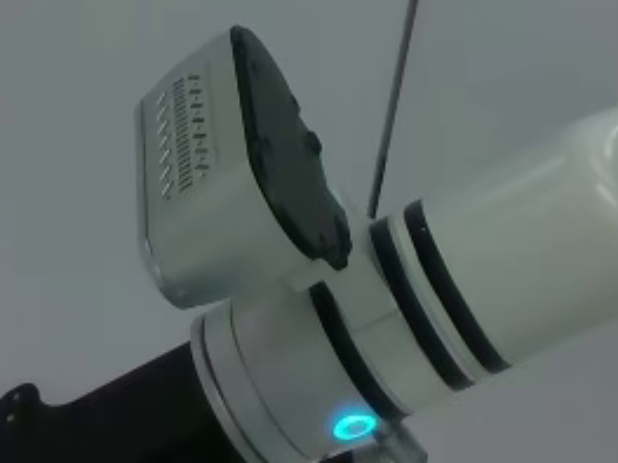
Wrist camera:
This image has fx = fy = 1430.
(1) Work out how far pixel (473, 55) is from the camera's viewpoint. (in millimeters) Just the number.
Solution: 821
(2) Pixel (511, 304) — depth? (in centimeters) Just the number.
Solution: 44
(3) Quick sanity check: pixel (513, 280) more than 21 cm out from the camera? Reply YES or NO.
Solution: YES
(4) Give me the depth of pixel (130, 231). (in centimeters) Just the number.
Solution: 88
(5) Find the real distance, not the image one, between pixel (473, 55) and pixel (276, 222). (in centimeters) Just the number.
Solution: 43
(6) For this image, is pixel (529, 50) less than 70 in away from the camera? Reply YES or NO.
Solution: YES
